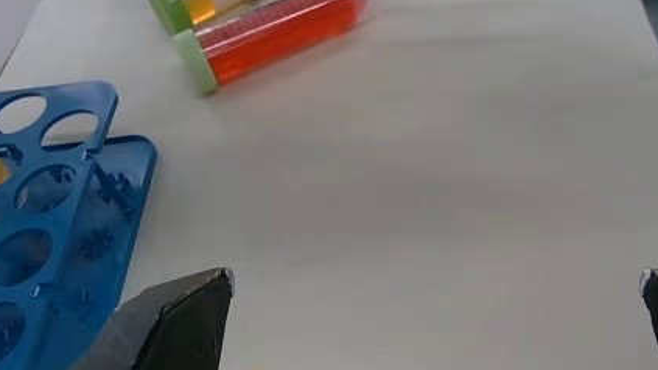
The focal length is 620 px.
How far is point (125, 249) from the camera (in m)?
0.283
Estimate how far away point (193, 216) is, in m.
0.294
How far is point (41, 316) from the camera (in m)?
0.220
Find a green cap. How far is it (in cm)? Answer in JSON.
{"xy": [187, 44], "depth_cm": 33.0}
